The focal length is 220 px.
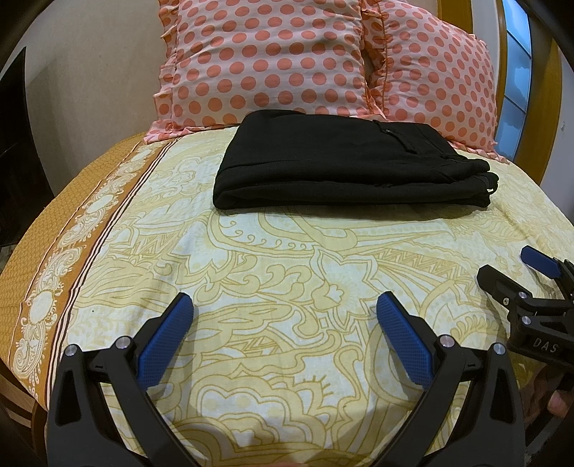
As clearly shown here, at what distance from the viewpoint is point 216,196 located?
16.9cm

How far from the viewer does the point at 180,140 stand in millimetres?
346

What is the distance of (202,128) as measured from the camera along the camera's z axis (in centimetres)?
38.1

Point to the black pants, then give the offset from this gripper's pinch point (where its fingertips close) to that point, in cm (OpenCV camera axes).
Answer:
[344,165], offset (4.7, -9.2, 3.7)

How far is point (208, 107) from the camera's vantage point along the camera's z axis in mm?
356

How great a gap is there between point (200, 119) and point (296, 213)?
342mm

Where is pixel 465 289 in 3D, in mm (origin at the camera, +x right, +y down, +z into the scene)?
(126, 37, 114)

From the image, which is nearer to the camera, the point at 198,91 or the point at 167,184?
the point at 167,184

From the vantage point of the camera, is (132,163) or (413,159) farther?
(132,163)

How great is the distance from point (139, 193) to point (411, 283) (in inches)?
10.73

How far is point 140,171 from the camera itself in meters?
0.256

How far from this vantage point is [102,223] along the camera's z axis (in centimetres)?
17.1

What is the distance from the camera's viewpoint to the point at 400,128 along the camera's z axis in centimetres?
30.1

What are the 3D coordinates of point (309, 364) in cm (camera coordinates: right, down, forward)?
(1.1, 6.1, 9.3)

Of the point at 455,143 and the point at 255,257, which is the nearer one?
the point at 255,257

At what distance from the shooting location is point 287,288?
125mm

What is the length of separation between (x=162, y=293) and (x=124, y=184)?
210 mm

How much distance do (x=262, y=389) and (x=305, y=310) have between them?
1.92 inches
